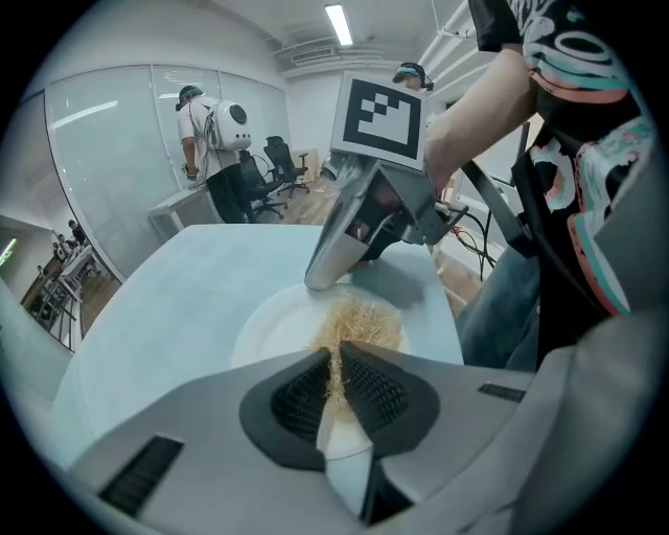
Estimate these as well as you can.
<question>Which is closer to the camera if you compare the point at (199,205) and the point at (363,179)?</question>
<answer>point at (363,179)</answer>
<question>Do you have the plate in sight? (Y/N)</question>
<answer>Y</answer>
